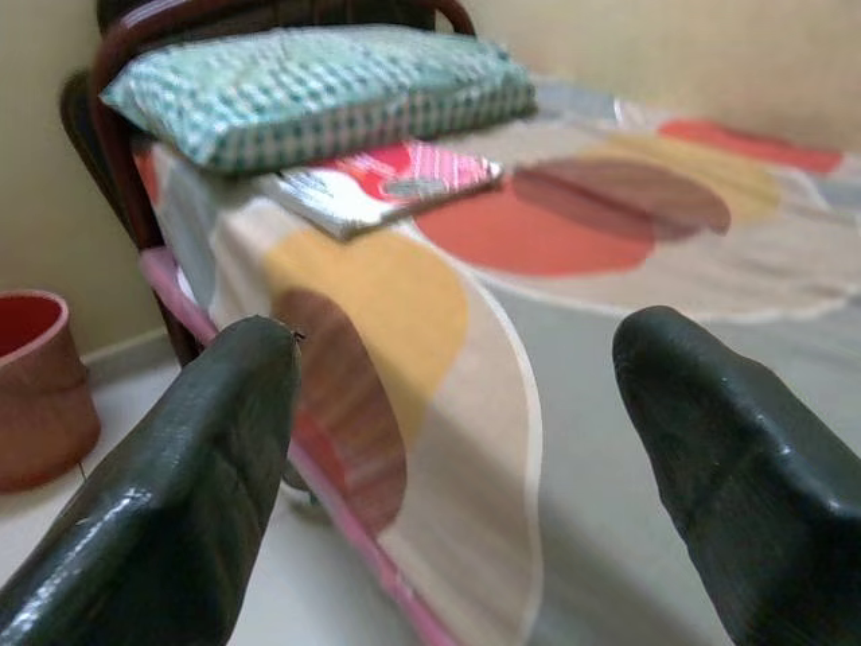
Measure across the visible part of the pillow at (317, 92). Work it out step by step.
Physical size ≈ 63.1 cm
Endpoints: (130, 120), (515, 64)
Apparent size = √((515 - 130)² + (120 - 64)²) = 389 px
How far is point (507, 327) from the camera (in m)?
0.48
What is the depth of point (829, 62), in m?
0.83
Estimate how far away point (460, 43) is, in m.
0.95
